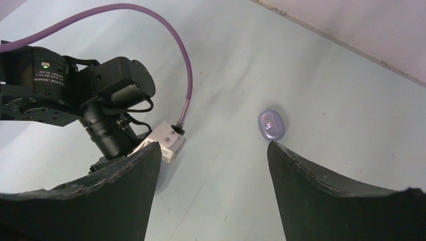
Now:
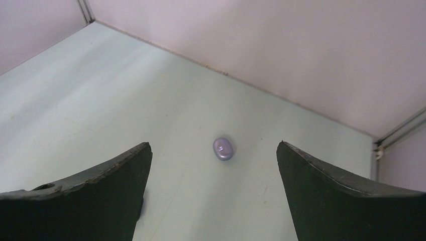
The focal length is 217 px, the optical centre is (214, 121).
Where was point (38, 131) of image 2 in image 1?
hidden
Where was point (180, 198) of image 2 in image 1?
[213, 184]
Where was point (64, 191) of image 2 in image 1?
on the gripper
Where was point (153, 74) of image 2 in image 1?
[185, 12]
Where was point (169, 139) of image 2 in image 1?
[202, 106]
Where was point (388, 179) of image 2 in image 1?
out of view
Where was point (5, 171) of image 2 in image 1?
[26, 133]
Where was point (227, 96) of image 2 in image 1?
[282, 48]
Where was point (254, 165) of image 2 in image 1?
[311, 149]
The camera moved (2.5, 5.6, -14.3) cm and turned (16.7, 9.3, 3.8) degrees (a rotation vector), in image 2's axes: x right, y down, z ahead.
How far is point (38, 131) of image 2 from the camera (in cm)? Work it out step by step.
In image 1: hidden, so can't triangulate
Depth ≈ 56.6 cm
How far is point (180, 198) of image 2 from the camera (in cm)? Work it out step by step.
In image 1: (213, 184)
Lens distortion: small
With the camera's turn undone = (213, 184) rotated by (-16.7, -9.3, -3.8) degrees = (182, 264)
Shift in y = 264 - 198 = 66 px
Pixels from centre = 264 - 121 = 143 px
Depth = (focal length · move down - pixels from centre · move ahead) / shift = (217 · 5.6 - 143 · (-14.3)) / 66 = (1215.2 - (-2044.9)) / 66 = 3260.1 / 66 = 49.4 cm
